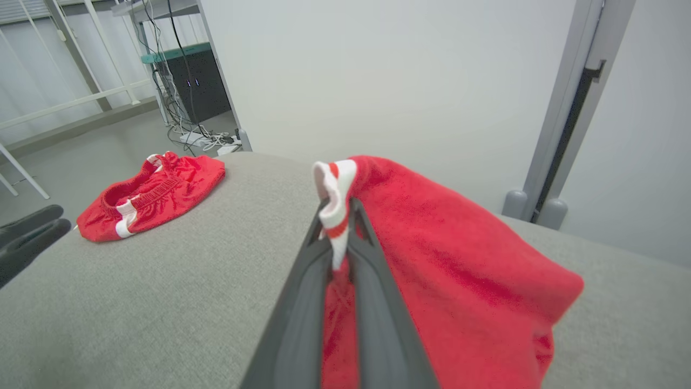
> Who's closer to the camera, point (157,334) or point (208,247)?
Point (157,334).
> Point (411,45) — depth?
538 millimetres.
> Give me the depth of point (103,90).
2095 millimetres.
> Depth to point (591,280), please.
241 millimetres.
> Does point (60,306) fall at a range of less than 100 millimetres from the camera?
No.
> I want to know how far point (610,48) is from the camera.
370 millimetres.
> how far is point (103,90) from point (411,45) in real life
2689 millimetres.
